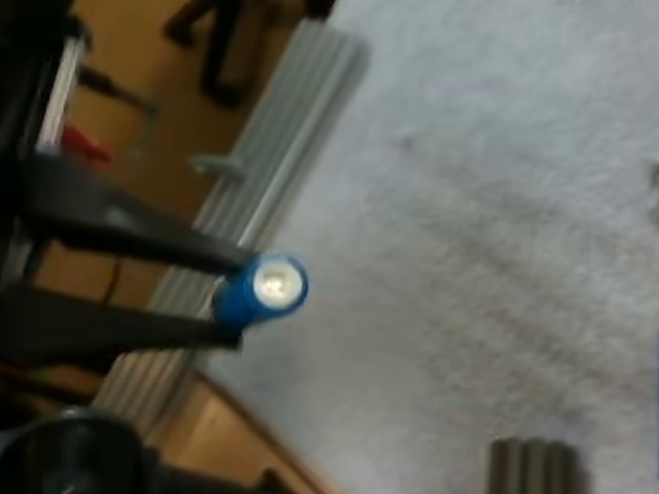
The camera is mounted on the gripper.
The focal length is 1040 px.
Q: I want to know how far the spot at pixel [517, 108] is from the camera. Roughly is fine. Use a full sentence.
A: From where the picture was taken, the spot at pixel [517, 108] is about 59cm away.
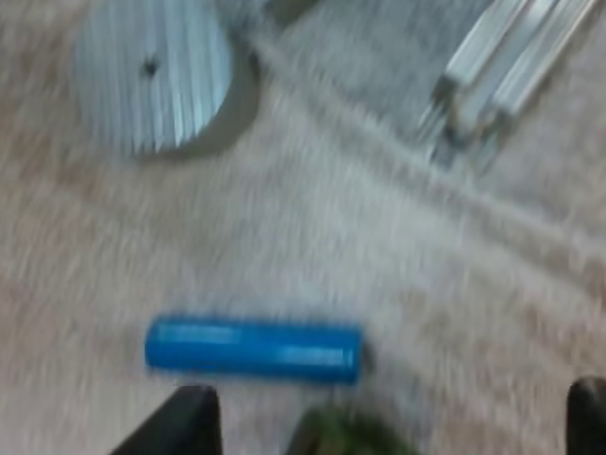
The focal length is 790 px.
Q: I want to know how far the spot at pixel [464, 374] is from the camera. Roughly is fine. Use a full sentence.
A: From where the picture was taken, the spot at pixel [464, 374] is about 24cm away.
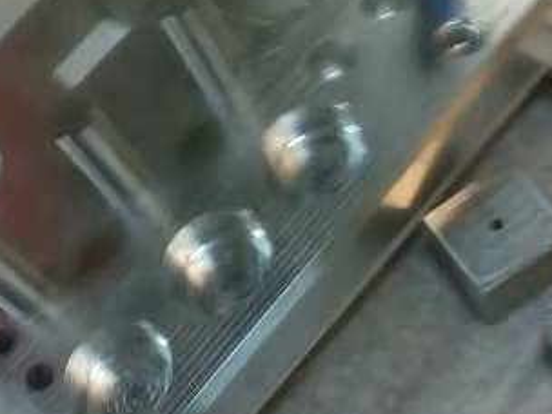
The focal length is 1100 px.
Q: I want to know how far the spot at pixel [211, 155] is from the camera. Roughly is fine. Use a full sentence.
A: From where the picture was taken, the spot at pixel [211, 155] is about 41cm away.
